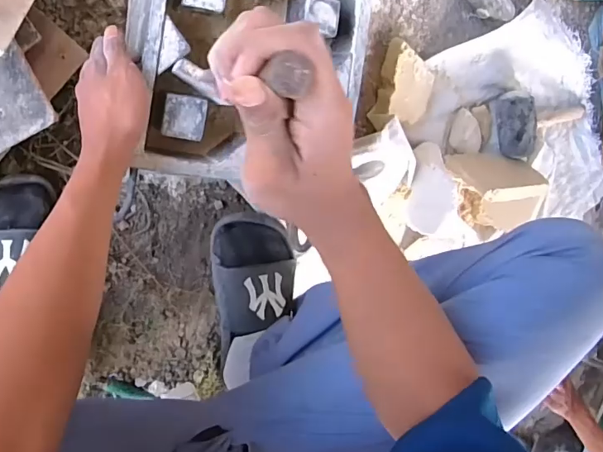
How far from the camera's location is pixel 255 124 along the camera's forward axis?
248 millimetres

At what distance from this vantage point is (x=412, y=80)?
67.4 centimetres

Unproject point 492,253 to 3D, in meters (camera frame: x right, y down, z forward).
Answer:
(0.195, 0.029, 0.485)

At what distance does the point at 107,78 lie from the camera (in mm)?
391

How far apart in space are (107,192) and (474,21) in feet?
2.114

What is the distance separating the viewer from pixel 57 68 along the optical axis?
1.553 feet

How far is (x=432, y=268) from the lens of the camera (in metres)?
0.510

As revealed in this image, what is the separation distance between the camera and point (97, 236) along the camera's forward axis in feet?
1.161

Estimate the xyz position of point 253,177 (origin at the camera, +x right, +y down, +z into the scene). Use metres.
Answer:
(-0.025, -0.025, 0.268)

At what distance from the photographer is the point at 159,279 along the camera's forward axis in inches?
24.74

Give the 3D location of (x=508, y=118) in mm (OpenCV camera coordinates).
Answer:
(358, -162, 792)

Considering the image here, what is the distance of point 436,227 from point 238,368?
0.330 m

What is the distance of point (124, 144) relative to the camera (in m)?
0.395

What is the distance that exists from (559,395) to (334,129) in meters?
1.162

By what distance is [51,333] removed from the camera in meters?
0.288
